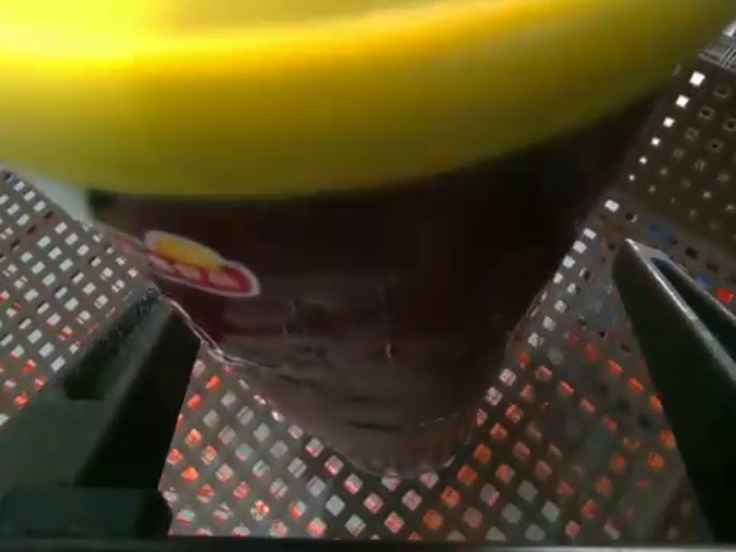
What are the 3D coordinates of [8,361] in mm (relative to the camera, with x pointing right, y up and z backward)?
(-168, -40, -236)

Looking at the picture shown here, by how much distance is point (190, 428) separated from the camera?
21.5 centimetres

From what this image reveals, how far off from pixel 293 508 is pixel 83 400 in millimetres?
143

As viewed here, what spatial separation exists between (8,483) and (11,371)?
205 millimetres

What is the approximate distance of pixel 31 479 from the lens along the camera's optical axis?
67mm

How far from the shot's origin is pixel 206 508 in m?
0.20

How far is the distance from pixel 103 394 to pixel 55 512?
2.2 centimetres

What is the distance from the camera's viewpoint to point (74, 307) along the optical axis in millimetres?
242

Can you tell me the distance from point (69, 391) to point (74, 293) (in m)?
0.19

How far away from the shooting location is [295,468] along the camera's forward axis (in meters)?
0.21

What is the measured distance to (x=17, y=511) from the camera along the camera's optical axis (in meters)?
0.06

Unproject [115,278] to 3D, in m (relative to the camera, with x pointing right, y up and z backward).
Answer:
(-0.120, -0.001, -0.242)

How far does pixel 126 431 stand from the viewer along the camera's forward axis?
0.08 meters

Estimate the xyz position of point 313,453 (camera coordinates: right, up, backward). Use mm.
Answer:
(-22, -73, -207)

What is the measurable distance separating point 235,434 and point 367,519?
2.55 inches

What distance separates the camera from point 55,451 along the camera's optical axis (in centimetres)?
7.1

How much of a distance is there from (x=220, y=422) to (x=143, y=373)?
0.14m

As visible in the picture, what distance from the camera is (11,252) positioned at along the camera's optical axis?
256 mm
